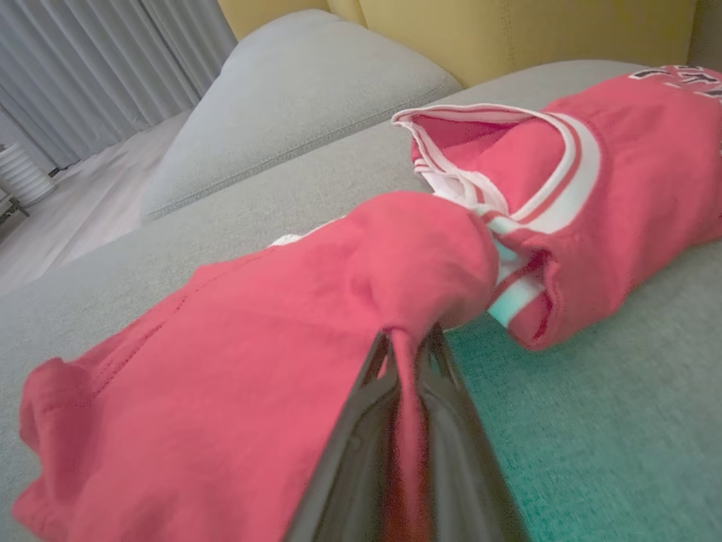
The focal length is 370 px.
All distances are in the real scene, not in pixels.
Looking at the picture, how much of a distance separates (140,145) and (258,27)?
126.2 cm

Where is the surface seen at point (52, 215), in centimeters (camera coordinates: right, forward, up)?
(-182.5, 239.1, 32.3)

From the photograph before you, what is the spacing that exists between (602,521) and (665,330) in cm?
7.5

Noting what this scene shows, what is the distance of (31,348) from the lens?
0.274 meters

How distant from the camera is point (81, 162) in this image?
3.486 m

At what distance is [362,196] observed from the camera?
26.5 centimetres

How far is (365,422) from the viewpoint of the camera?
69 mm

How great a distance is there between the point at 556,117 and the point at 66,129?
4190 millimetres

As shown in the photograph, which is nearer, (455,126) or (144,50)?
(455,126)

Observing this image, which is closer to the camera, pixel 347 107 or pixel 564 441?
pixel 564 441

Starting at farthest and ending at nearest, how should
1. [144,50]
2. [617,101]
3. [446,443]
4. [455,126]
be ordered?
[144,50] > [455,126] > [617,101] > [446,443]

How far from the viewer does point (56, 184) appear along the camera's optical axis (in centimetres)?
308.1

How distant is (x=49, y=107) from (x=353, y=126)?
3.814 m

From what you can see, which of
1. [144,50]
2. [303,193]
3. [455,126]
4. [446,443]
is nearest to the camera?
[446,443]

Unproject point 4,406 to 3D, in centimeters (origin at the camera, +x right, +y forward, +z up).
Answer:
(-21.7, 23.4, -8.2)

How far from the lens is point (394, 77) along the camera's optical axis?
0.595 m

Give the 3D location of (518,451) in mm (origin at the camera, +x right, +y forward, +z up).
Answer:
(53, 116, -61)

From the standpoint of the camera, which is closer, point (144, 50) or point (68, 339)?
point (68, 339)

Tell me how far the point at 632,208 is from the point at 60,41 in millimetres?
4080

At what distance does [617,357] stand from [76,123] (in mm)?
4216

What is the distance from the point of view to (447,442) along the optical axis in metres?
0.063

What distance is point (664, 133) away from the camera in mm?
154

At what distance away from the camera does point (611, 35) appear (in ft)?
1.519
